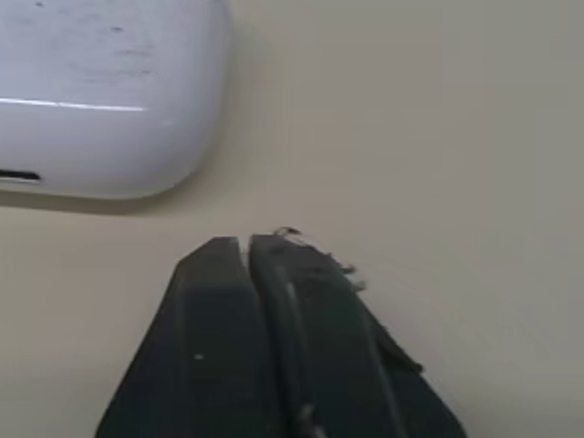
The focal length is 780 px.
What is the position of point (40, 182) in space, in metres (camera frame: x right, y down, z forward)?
(-0.032, -0.005, 0.097)

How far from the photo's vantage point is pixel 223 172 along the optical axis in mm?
111

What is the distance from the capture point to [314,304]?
75mm

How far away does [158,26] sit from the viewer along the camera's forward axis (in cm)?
10.3

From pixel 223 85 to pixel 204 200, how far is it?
0.052 feet

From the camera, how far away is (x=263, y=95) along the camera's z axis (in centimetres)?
12.1

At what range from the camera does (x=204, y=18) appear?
10.6 centimetres

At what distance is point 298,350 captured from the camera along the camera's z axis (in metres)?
0.07

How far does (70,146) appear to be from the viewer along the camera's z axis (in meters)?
0.10

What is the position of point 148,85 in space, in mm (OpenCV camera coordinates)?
(-18, -17, 97)

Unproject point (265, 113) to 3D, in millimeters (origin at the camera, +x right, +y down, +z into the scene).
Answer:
(-4, -16, 118)

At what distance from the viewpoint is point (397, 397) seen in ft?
0.22

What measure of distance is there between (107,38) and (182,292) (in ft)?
0.14

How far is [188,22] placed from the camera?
0.341 ft
